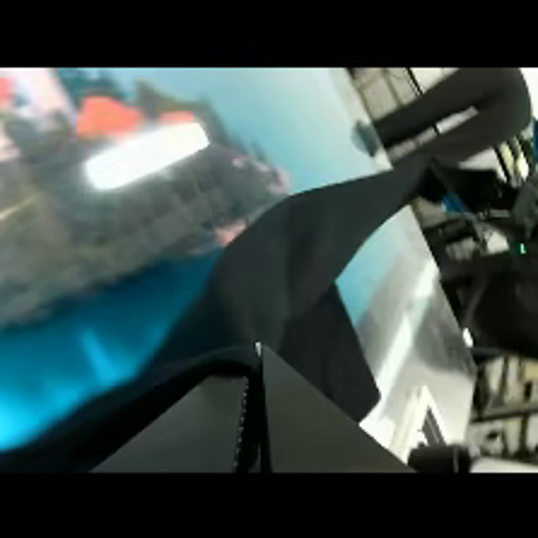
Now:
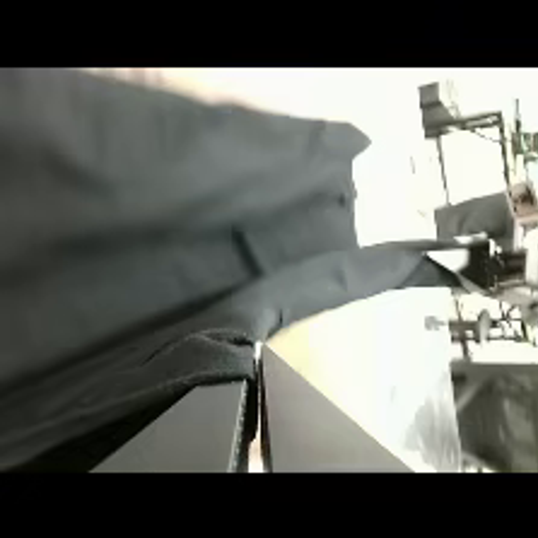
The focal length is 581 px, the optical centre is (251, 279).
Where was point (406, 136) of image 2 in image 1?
[334, 96]
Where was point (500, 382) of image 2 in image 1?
[507, 274]
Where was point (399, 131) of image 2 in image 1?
[325, 96]
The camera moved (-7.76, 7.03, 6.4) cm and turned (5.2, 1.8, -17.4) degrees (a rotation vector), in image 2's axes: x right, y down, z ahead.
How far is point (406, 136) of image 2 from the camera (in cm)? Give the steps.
In image 1: (334, 96)
Lens distortion: small
Without the rotation = (334, 96) rotated by (-5.2, -1.8, 17.4) degrees = (356, 182)
Shift in x = 356 - 406 = -50 px
Pixels from centre = 356 - 251 = 105 px
Depth = (focal length × move right - pixels from centre × move ahead) / shift = (581 × (-7.76) - 105 × 6.4) / (-50) = (-4508.56 - 672) / (-50) = -5180.56 / (-50) = 103.6 cm
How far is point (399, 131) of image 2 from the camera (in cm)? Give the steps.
In image 1: (325, 96)
Lens distortion: small
Without the rotation = (325, 96) rotated by (-5.2, -1.8, 17.4) degrees = (347, 179)
Shift in x = 347 - 399 = -52 px
Pixels from centre = 347 - 251 = 96 px
Depth = (focal length × move right - pixels from centre × move ahead) / shift = (581 × (-7.76) - 96 × 6.4) / (-52) = (-4508.56 - 614.4) / (-52) = -5122.96 / (-52) = 98.5 cm
